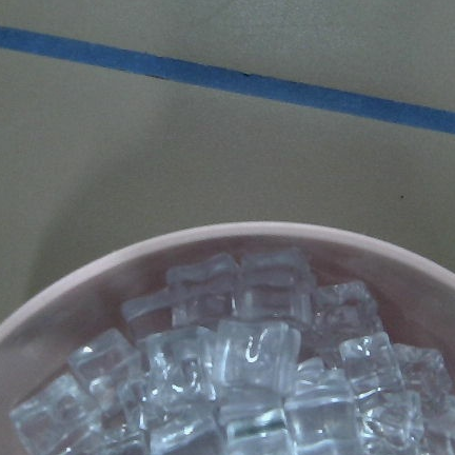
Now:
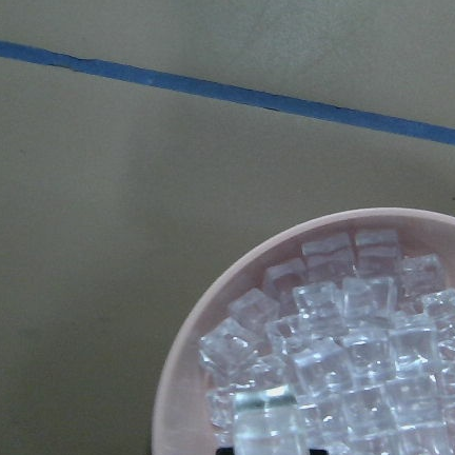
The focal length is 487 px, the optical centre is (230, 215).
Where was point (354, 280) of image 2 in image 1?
[235, 324]
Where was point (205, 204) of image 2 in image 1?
[67, 207]
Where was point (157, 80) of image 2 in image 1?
[0, 38]
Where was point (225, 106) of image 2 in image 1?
[93, 73]
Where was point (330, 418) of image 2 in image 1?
out of view
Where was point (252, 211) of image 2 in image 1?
[130, 215]
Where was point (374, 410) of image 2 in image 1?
out of view
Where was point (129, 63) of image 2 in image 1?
out of view
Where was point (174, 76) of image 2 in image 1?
[23, 32]
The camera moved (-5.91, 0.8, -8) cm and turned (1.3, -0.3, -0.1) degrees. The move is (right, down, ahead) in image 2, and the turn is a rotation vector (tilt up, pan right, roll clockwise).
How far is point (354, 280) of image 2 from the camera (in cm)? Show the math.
Same point in image 1: (235, 324)
Lens distortion: small
With the camera's turn undone = (235, 324) rotated by (-1.3, 0.3, 0.1) degrees = (237, 336)
Shift in x = 237 − 354 = -117 px
Pixels from centre = 237 − 230 = 7 px
Depth = (focal length × move right − pixels from centre × move ahead) ÷ shift = (487 × (-5.91) − 7 × (-8)) ÷ (-117) = (-2878.17 − (-56)) ÷ (-117) = -2822.17 ÷ (-117) = 24.1 cm
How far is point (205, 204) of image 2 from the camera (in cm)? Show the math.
Same point in image 1: (67, 207)
Lens distortion: small
With the camera's turn undone = (67, 207) rotated by (-1.3, 0.3, 0.1) degrees = (70, 218)
Shift in x = 70 − 205 = -135 px
Pixels from centre = 70 − 230 = -160 px
Depth = (focal length × move right − pixels from centre × move ahead) ÷ shift = (487 × (-5.91) − (-160) × (-8)) ÷ (-135) = (-2878.17 − 1280) ÷ (-135) = -4158.17 ÷ (-135) = 30.8 cm
